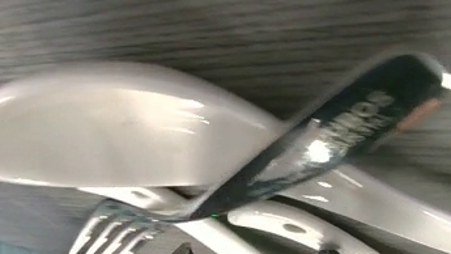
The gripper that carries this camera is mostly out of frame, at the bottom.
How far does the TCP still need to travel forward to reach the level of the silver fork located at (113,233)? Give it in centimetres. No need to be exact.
Close to 3 centimetres.
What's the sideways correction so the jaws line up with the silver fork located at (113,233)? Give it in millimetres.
Probably 56 millimetres left.
